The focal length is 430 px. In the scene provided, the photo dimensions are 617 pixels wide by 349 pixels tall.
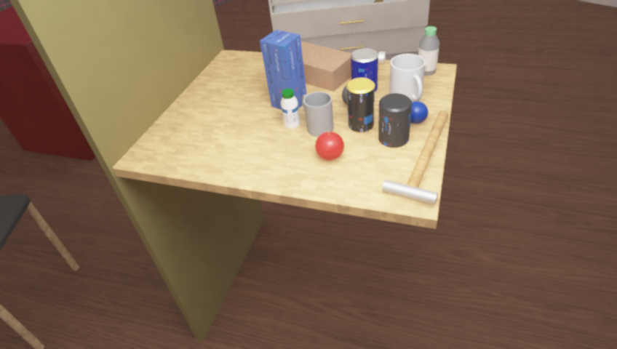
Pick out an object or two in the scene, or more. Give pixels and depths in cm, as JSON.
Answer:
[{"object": "box", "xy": [325, 66], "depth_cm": 121.6}, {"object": "ball", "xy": [418, 112], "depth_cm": 104.8}, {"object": "mug", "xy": [407, 78], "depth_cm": 109.9}]

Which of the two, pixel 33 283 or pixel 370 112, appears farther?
pixel 33 283

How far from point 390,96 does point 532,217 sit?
4.360ft

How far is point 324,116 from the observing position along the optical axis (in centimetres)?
104.8

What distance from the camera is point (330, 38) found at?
242.9 cm

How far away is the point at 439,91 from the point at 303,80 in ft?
1.222

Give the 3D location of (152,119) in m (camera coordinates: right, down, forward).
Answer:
(-0.430, -0.151, 1.193)

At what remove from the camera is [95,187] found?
7.870 feet

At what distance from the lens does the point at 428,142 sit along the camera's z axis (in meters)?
0.992

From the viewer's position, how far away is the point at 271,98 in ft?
3.885

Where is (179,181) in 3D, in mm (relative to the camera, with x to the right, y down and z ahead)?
(-306, 16, 1024)

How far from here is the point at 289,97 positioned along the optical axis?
107.0 cm

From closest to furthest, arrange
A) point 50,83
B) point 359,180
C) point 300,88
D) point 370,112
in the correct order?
point 359,180 < point 370,112 < point 300,88 < point 50,83

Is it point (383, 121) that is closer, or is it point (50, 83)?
point (383, 121)

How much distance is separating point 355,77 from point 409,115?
0.842 ft

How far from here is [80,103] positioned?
0.950 metres

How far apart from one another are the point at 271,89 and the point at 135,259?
1.252m

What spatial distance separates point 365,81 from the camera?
3.378 ft
